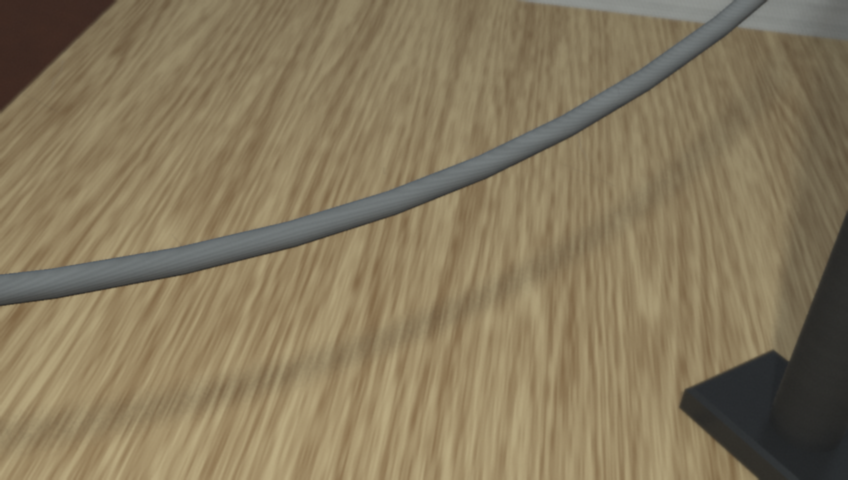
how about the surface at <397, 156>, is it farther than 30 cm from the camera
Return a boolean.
True
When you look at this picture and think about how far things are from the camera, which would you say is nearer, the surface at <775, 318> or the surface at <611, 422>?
Weighing the surface at <775, 318> against the surface at <611, 422> for camera distance, the nearer is the surface at <611, 422>.
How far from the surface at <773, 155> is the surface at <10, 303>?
The surface at <10, 303> and the surface at <773, 155> are 54.3 cm apart.
